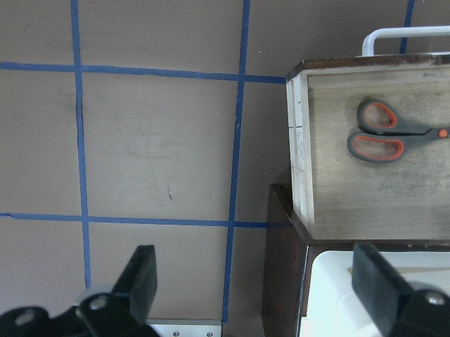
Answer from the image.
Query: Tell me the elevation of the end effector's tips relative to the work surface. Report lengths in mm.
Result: 364 mm.
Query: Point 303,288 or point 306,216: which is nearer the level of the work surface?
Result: Point 306,216.
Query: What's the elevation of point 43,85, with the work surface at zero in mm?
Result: 0 mm.
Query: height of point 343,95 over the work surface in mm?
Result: 102 mm.
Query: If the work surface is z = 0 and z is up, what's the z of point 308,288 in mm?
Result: 216 mm.
